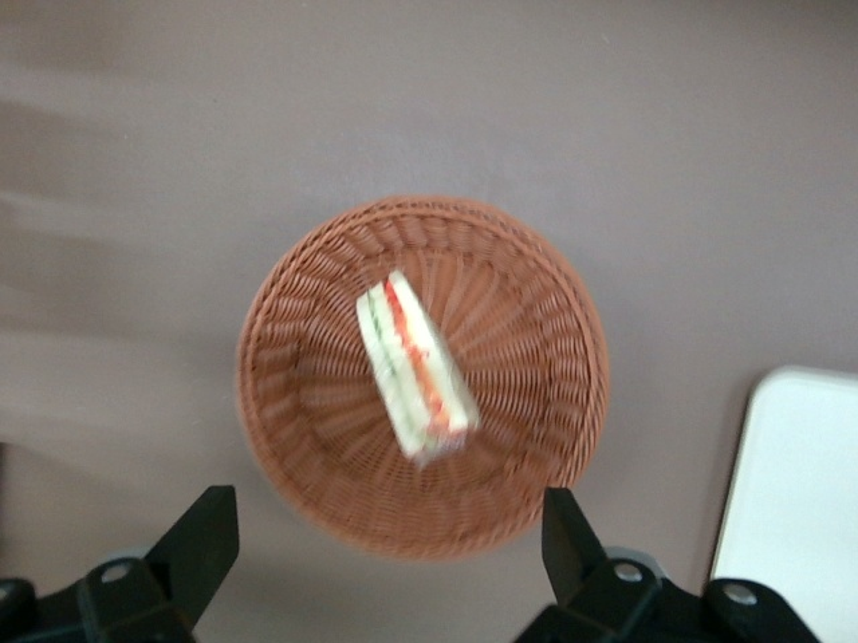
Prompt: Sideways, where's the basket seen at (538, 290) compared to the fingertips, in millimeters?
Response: right: 100 millimeters

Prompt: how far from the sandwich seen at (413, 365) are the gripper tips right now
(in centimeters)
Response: 20.3 centimeters

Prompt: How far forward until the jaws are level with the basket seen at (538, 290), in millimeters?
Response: 271 millimeters

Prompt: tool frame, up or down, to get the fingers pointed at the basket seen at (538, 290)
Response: up

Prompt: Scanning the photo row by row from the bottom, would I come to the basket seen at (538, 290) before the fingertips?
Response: no

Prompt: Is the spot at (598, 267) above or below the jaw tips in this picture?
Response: above

